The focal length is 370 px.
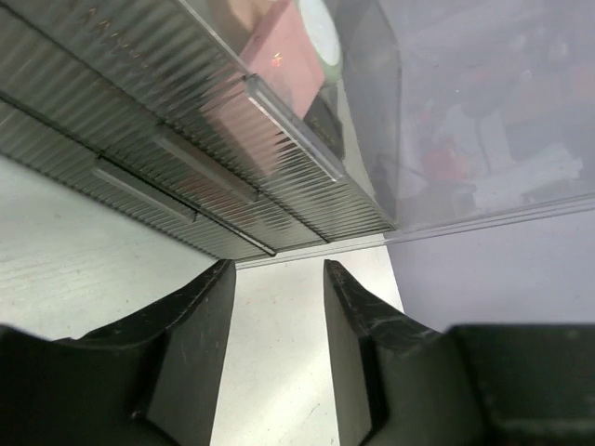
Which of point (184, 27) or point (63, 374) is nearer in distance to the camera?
point (63, 374)

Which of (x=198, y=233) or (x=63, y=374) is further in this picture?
(x=198, y=233)

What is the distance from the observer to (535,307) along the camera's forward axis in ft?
2.072

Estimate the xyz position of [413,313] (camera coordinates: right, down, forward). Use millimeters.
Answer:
(250, 177, 742)

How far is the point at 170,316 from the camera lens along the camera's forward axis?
8.7cm

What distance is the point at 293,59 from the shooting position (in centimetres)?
18.7

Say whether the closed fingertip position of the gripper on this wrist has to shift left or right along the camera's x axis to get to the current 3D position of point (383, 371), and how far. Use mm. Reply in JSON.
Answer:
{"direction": "right", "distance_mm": 19}

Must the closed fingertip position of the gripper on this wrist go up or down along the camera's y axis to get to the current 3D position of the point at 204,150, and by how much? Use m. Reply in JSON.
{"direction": "up", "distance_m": 0.055}

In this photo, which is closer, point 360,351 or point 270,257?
point 360,351

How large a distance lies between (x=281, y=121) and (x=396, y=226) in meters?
0.132

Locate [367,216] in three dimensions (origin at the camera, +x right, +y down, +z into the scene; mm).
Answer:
(50, -7, 235)

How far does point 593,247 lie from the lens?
1.879 ft

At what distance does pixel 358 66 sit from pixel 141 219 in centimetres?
20.8

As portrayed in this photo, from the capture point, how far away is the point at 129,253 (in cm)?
25.5

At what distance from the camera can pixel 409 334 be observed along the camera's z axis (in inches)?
2.85

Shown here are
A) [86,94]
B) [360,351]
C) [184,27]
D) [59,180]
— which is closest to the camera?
[360,351]

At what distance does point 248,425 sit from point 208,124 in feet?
0.866

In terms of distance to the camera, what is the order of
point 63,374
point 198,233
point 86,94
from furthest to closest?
1. point 198,233
2. point 86,94
3. point 63,374

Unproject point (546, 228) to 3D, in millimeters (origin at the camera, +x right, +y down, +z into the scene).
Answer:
(424, 2, 599)

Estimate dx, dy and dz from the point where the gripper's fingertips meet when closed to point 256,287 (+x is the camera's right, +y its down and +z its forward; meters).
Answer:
(-0.028, 0.043, 0.208)

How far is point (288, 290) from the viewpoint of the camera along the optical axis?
401mm

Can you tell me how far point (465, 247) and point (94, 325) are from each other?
628 millimetres

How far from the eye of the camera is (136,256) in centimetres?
25.9

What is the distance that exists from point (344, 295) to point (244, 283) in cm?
25.3

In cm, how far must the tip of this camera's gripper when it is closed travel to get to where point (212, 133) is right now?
7.0

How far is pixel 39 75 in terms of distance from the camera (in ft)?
0.473

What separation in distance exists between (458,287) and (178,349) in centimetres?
70.2
